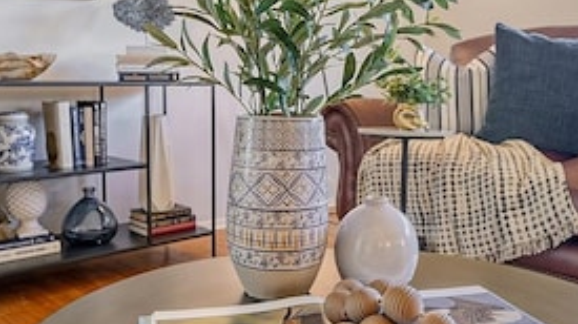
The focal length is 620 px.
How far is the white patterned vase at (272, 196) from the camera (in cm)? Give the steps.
Opposite edges: (278, 115), (278, 298)
True size: about 26.6 cm
Size in pixels = 298 - 115 = 183 px
Depth = focal length * true size / size in pixels = 620 * 26.6 / 183 = 90.1 cm
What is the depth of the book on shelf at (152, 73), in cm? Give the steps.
Opposite edges: (117, 74), (180, 74)
True size: about 24.2 cm
Size in pixels = 180 - 117 = 63 px
Depth = focal length * true size / size in pixels = 620 * 24.2 / 63 = 238.2 cm
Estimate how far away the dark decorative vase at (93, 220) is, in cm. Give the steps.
Opposite edges: (90, 186), (90, 247)
True size: about 22.2 cm
Size in pixels = 247 - 186 = 61 px
Depth = focal length * true size / size in pixels = 620 * 22.2 / 61 = 225.6 cm
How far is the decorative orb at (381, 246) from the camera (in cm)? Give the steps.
Opposite edges: (380, 196), (380, 282)
True size: about 13.0 cm
Size in pixels = 282 - 196 = 86 px
Depth = focal length * true size / size in pixels = 620 * 13.0 / 86 = 93.7 cm
